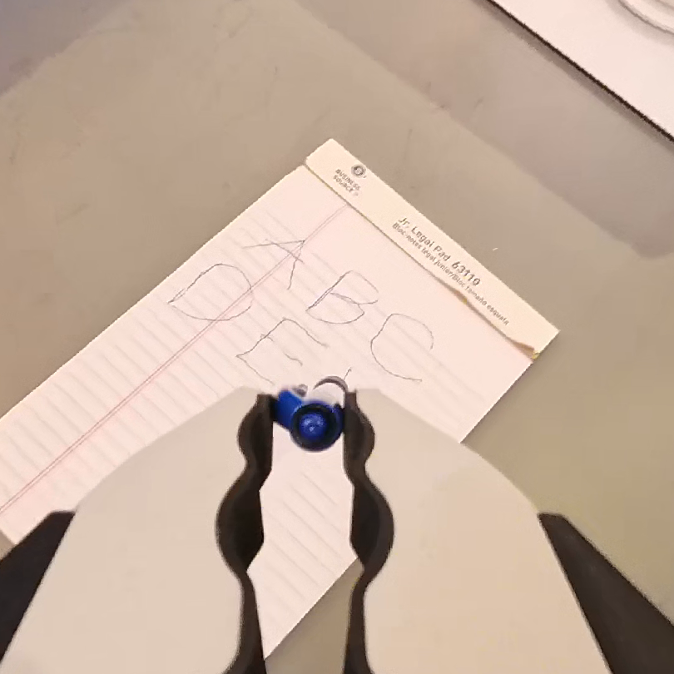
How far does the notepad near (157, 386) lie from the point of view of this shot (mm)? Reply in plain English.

It's about 250 millimetres away.

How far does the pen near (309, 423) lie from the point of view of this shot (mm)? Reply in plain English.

It's about 134 millimetres away.

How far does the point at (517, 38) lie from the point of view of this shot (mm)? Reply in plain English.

It's about 353 millimetres away.

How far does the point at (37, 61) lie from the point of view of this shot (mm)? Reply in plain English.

It's about 309 millimetres away.

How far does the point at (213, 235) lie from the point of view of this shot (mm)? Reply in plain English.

It's about 284 millimetres away.

